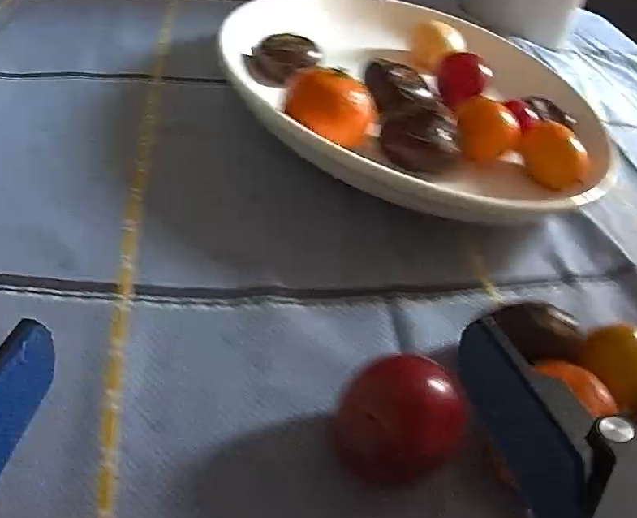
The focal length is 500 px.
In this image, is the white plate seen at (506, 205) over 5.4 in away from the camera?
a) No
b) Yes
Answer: b
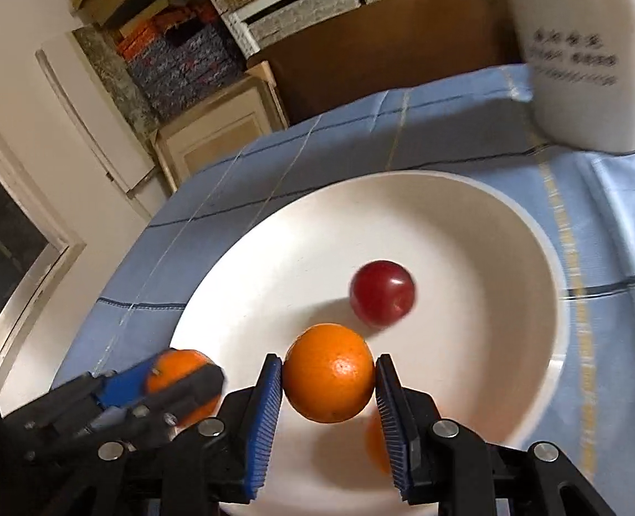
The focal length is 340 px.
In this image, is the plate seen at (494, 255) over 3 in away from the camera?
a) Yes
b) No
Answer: a
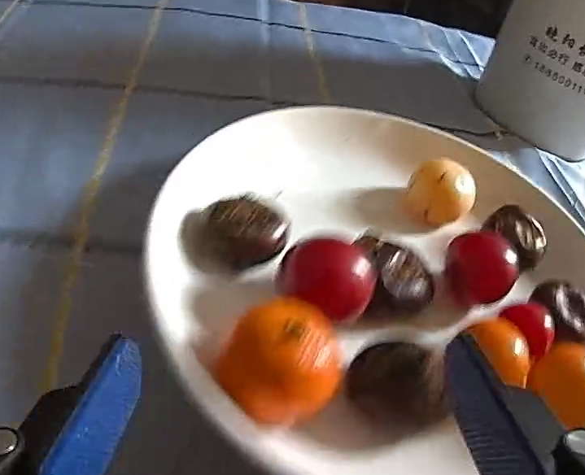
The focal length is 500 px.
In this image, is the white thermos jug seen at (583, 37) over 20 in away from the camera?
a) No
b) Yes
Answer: a
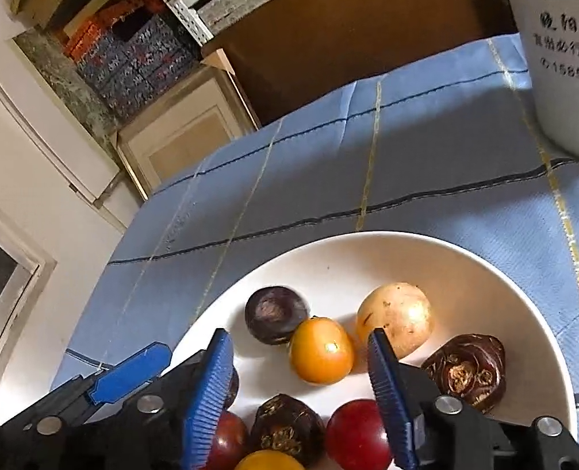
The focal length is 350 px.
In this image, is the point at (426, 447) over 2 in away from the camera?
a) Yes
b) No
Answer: a
